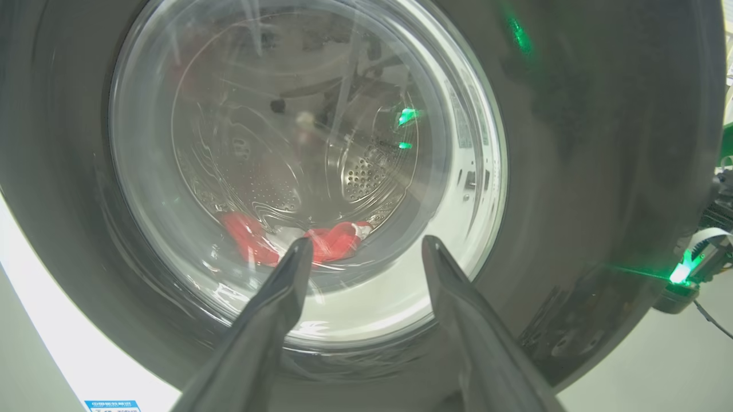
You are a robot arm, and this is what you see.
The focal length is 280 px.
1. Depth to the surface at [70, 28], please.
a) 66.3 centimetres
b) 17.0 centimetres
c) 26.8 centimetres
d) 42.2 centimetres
b) 17.0 centimetres
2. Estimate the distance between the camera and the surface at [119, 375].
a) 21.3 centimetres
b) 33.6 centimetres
b) 33.6 centimetres
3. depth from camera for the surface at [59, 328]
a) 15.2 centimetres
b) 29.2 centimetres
b) 29.2 centimetres
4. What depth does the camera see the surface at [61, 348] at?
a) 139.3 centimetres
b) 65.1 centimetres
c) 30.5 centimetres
c) 30.5 centimetres
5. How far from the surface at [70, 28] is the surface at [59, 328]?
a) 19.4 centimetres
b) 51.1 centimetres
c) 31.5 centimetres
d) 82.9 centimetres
c) 31.5 centimetres
